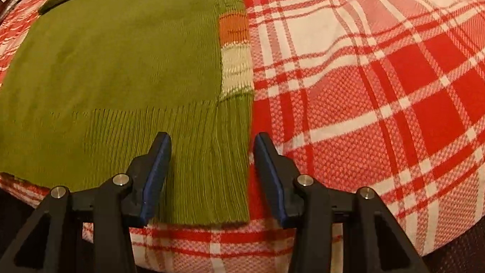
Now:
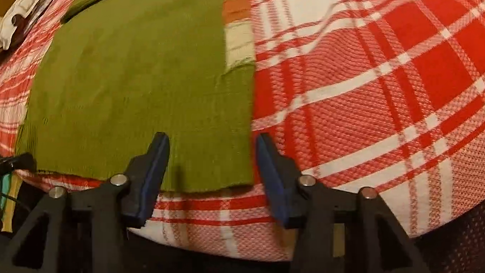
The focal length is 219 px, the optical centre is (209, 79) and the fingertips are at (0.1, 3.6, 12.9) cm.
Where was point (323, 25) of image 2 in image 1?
[327, 58]
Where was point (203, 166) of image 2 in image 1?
[193, 198]
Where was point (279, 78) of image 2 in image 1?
[278, 111]
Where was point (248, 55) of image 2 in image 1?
[247, 82]
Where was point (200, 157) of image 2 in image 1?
[189, 188]
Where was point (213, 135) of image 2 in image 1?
[205, 166]
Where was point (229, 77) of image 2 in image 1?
[225, 105]
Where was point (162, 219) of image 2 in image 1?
[144, 245]
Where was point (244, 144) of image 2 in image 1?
[240, 180]
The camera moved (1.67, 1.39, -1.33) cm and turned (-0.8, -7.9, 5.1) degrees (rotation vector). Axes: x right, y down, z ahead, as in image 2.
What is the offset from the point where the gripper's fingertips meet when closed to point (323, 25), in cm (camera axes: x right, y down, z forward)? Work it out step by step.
Match in image 1: (327, 58)
Lens distortion: noticeable, but triangulation still works here
Corrected for the turn = (327, 58) rotated by (0.8, 7.9, -5.1) degrees = (367, 40)
Parallax in x = 367 - 323 = 44 px
Pixels from centre = 367 - 209 = 158 px
Depth = (focal length × move right - pixels from centre × move ahead) / parallax = (219 × 1.67 - 158 × (-1.33)) / 44 = (365.73 - (-210.14)) / 44 = 575.87 / 44 = 13.1 cm
Right of the camera ≈ 7.7 cm
Down from the camera ≈ -3.7 cm
Offset = (right, down, depth) - fingertips = (7.7, -3.7, 13.1) - (0.1, 3.6, 12.9) = (7.6, -7.3, 0.2) cm
Would closing now pinch that exact spot? no
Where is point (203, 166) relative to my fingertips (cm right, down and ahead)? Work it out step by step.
Match in image 1: (193, 198)
Lens distortion: noticeable, but triangulation still works here
Corrected for the turn = (193, 198) rotated by (0.8, 7.9, -5.1) degrees = (234, 194)
Parallax in x = 234 - 203 = 31 px
Pixels from centre = 234 - 209 = 25 px
Depth = (focal length × move right - pixels from centre × move ahead) / parallax = (219 × 1.67 - 25 × (-1.33)) / 31 = (365.73 - (-33.25)) / 31 = 398.98 / 31 = 12.9 cm
Right of the camera ≈ -0.4 cm
Down from the camera ≈ 5.4 cm
Offset = (right, down, depth) - fingertips = (-0.4, 5.4, 12.9) - (0.1, 3.6, 12.9) = (-0.5, 1.8, 0.0) cm
Would closing now pinch that exact spot? maybe
